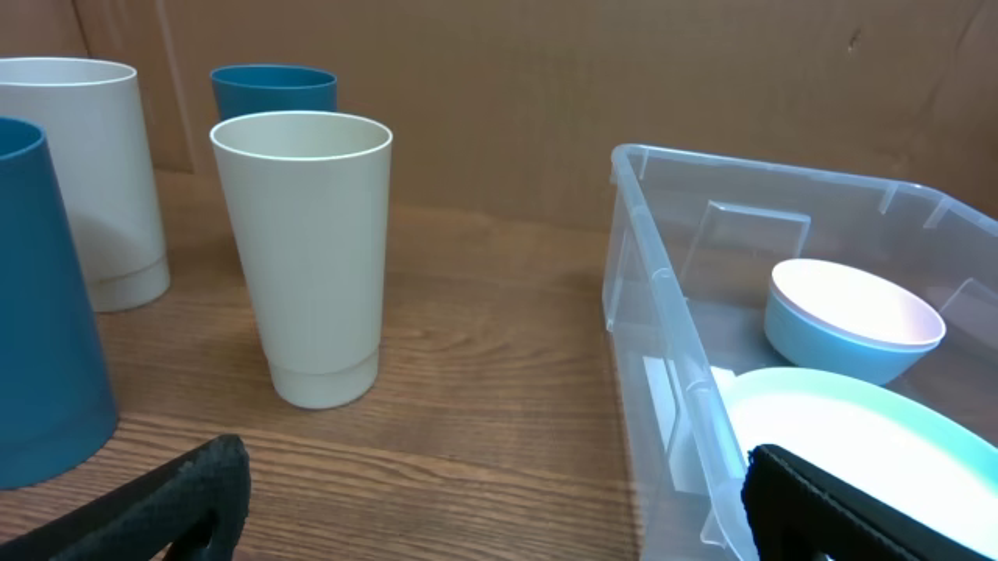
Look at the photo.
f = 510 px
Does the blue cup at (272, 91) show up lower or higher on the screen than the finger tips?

higher

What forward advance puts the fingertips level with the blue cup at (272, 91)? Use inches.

approx. 11.7 inches

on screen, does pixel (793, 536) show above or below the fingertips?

below

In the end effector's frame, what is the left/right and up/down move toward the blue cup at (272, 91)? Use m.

left 0.157 meters; up 0.038 meters

